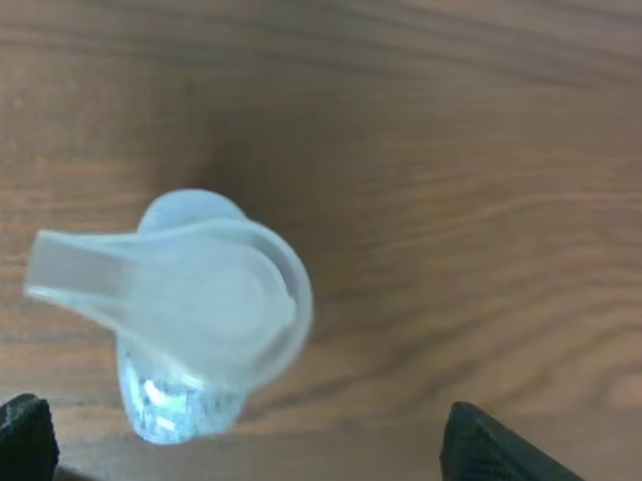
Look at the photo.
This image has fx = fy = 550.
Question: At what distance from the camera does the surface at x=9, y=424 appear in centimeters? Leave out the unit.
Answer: 7.9

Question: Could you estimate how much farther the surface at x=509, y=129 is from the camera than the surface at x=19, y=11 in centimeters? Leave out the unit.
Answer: 8.4

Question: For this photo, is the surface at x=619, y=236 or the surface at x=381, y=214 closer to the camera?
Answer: surface at x=381, y=214

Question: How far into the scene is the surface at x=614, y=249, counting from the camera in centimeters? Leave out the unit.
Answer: 35.3

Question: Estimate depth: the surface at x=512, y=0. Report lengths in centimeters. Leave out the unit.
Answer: 36.2

